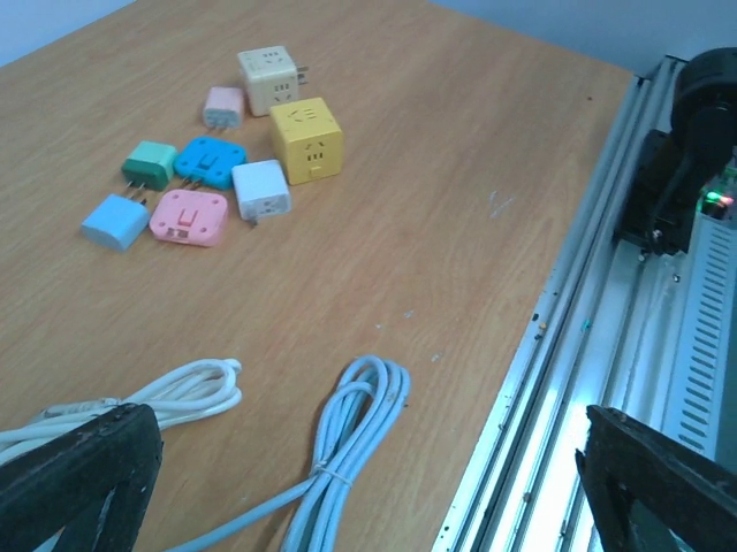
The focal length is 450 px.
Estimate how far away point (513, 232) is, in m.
0.462
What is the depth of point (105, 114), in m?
0.525
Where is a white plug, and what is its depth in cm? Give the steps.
Position in the image: (259, 183)
Endpoints: (255, 162), (267, 215)
Size in pixels = √((267 − 255)² + (215 − 162)²) = 54 px
Real size ≈ 5.6 cm
Depth = focal length × real size ÷ size in pixels = 450 × 5.6 ÷ 54 = 46.7 cm
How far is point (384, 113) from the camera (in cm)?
56.0
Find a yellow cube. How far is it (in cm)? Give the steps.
Position in the image: (305, 131)
Endpoints: (299, 100), (316, 179)
Size in pixels = √((316 − 299)² + (179 − 100)²) = 81 px
Real size ≈ 8.2 cm
Depth = focal length × real size ÷ size in pixels = 450 × 8.2 ÷ 81 = 45.6 cm
